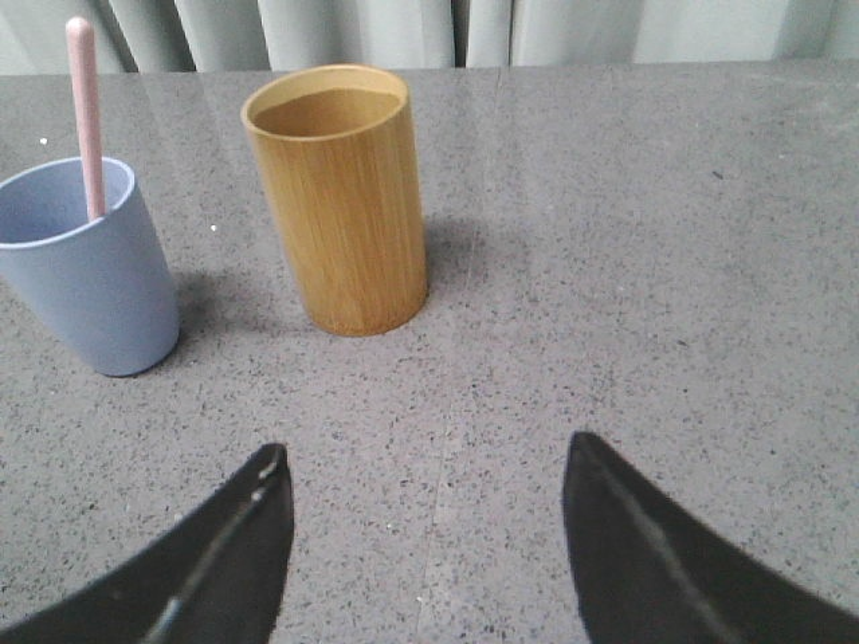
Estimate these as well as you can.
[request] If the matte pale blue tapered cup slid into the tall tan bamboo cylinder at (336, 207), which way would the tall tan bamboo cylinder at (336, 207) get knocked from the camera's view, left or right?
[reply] Right.
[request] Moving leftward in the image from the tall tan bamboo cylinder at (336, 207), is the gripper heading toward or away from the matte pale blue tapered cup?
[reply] Toward.
